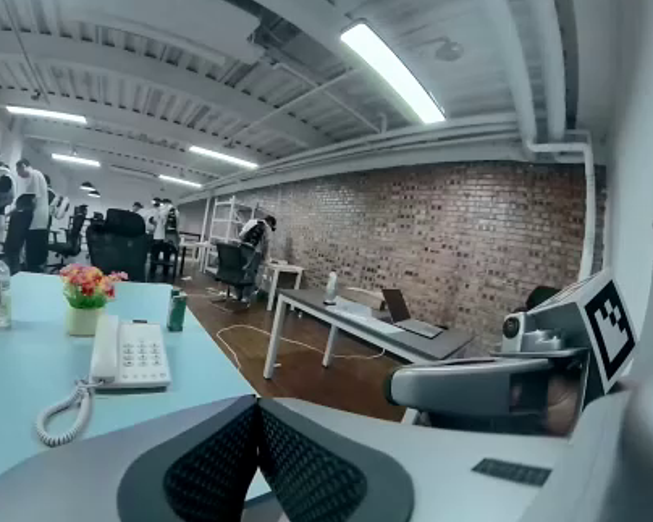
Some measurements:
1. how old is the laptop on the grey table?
Can't tell the laptop's age from a photo.
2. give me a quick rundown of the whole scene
It's an office-like room with a brick wall, white ceiling beams and long strip lights. A light blue table on the left holds a white corded phone, a flower pot and a green can, and a grey table further back has an open laptop on it. Several people and dark office chairs are in the background, and the gripper is at the bottom of the frame.
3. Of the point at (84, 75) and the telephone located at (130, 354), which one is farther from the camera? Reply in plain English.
The point at (84, 75).
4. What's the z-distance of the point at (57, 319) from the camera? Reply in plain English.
Depth: 0.42 m.
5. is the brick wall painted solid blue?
No, it's bare brick in reddish-brown tones.
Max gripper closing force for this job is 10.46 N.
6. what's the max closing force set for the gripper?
The max closing force is 10.46 N.
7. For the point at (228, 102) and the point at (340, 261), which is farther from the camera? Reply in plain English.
The point at (340, 261) sits farther back.
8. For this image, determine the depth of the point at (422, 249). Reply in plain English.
About 2.96 m from the camera.
